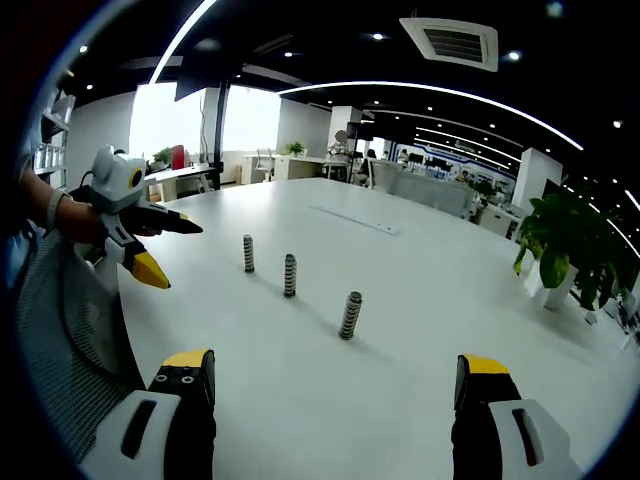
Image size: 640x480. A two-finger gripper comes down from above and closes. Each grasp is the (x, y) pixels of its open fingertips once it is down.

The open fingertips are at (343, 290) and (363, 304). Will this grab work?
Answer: No

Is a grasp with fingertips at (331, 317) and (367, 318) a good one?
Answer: Yes

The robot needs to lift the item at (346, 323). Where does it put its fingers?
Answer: [[326, 320], [371, 314]]

